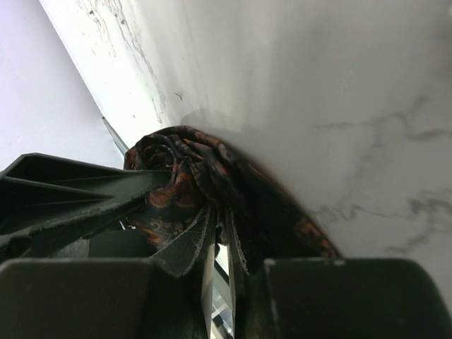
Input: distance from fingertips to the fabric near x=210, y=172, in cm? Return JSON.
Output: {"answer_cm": 3.4}
